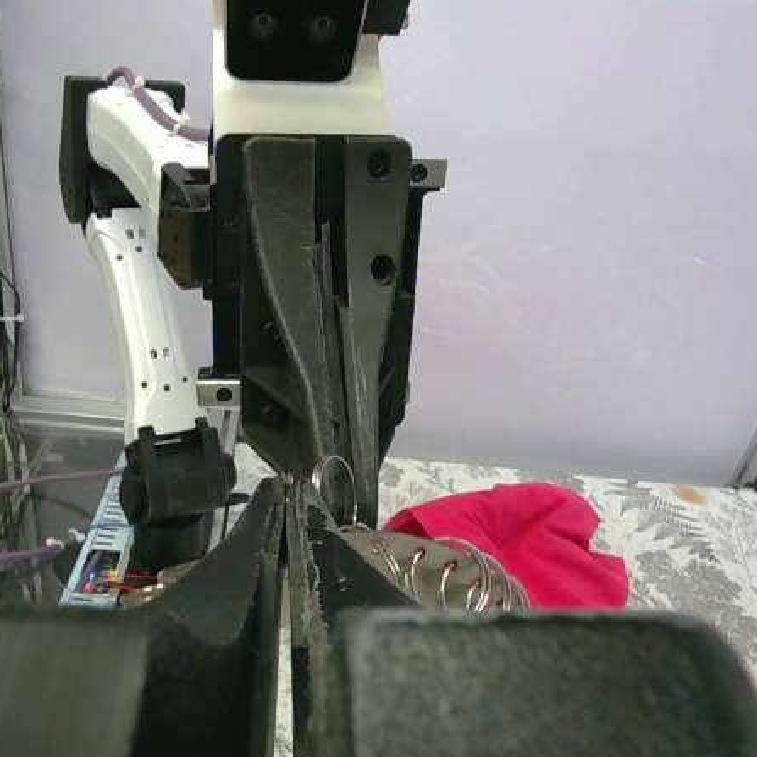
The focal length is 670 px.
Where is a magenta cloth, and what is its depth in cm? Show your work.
Pixel: (535, 527)
Opposite edges: (453, 496), (626, 589)
Span in pixels = sqrt((626 - 453)**2 + (589 - 496)**2) = 196 px
Physical span ~ 18.4 cm
Depth = focal length * physical span / span in pixels = 670 * 18.4 / 196 = 62.9 cm
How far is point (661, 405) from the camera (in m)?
0.89
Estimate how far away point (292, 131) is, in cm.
21.0
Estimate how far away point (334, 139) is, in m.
0.21
